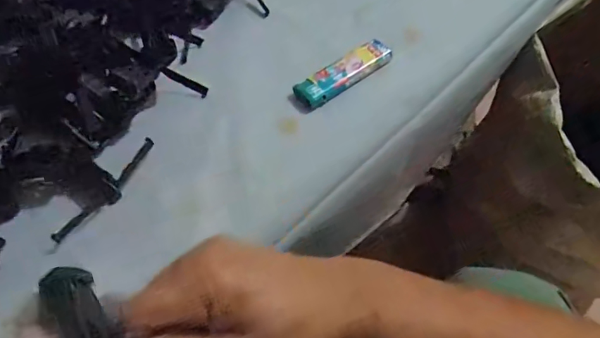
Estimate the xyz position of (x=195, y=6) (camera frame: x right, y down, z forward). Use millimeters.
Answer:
(-85, -132, 391)

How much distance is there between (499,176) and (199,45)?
1.034 feet

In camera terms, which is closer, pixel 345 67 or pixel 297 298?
pixel 297 298

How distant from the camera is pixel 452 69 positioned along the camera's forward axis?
1.249ft

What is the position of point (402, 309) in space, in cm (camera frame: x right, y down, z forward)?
(5.3, 7.3, 24.5)

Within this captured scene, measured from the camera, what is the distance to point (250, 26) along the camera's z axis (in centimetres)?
39.3

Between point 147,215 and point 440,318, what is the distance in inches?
7.28

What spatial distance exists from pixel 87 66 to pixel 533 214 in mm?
405

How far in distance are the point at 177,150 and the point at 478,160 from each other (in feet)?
1.058

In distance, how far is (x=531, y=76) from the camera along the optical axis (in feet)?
1.420

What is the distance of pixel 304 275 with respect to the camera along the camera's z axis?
0.770 ft

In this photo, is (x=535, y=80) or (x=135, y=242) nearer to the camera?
(x=135, y=242)

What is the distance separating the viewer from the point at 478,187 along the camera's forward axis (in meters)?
0.505

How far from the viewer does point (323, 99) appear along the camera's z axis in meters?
0.344

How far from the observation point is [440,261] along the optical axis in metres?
0.578

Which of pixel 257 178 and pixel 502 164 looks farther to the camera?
pixel 502 164

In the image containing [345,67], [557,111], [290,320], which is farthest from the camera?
[557,111]

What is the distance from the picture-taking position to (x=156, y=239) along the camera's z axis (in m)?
0.284

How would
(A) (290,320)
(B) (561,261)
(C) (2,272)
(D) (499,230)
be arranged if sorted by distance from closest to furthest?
(A) (290,320) → (C) (2,272) → (B) (561,261) → (D) (499,230)

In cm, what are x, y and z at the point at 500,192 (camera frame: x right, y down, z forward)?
(20.4, 2.4, 48.1)

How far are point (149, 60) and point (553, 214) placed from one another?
370mm

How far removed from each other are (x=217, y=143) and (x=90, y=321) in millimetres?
152

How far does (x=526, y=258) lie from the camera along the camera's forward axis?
48.3 centimetres
